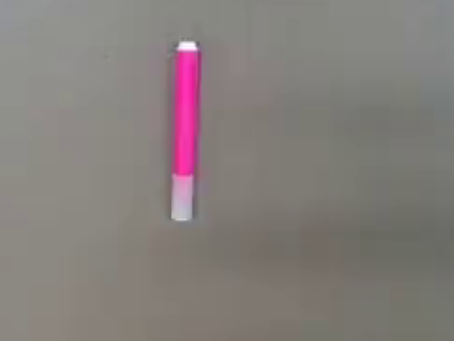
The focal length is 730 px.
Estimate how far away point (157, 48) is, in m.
0.537
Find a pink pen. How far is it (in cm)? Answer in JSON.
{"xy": [187, 49], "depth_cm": 52.9}
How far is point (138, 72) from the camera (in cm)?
54.2
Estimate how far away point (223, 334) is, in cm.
59.0
